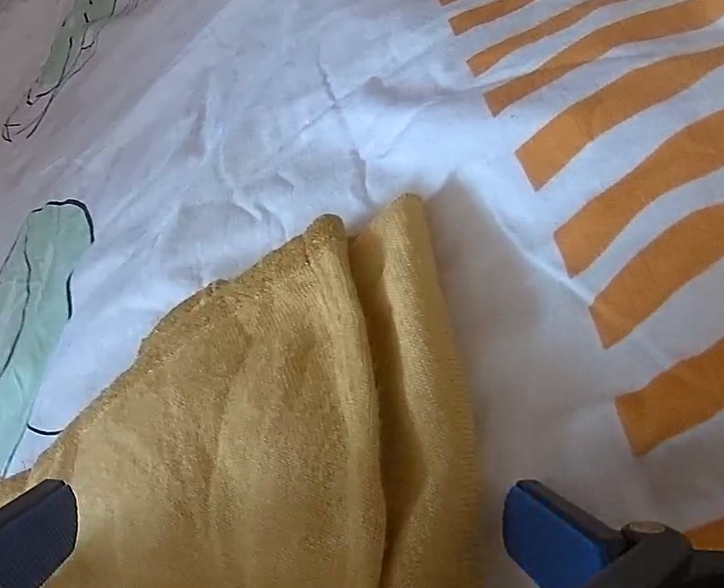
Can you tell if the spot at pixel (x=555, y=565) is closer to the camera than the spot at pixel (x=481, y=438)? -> yes
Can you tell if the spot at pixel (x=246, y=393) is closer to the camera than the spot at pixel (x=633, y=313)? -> no
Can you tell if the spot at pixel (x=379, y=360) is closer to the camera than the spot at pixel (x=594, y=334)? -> no
